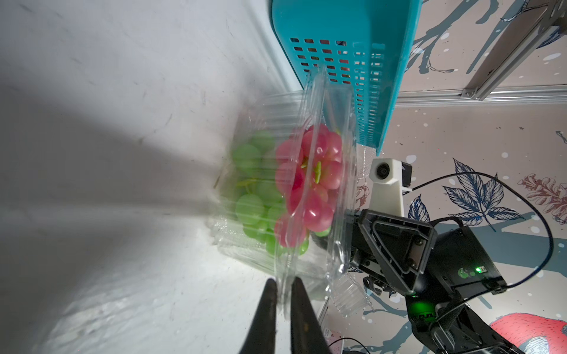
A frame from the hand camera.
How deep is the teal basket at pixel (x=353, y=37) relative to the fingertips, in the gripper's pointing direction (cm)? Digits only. 11.0
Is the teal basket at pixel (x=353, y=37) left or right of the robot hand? right
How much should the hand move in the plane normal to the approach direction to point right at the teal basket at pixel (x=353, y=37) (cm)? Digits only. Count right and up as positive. (5.2, 10.5)
